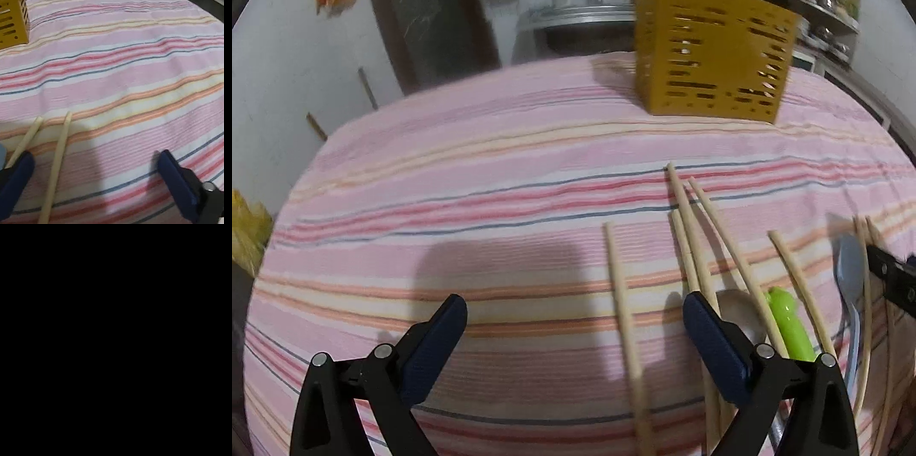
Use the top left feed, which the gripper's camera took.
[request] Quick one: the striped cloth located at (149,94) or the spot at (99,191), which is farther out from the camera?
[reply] striped cloth located at (149,94)
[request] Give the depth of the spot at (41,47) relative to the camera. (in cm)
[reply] 18.3
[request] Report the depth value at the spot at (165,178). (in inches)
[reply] 3.9
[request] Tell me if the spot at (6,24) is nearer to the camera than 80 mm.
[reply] No
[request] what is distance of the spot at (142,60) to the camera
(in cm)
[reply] 17.6
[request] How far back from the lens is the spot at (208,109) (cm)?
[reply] 14.2
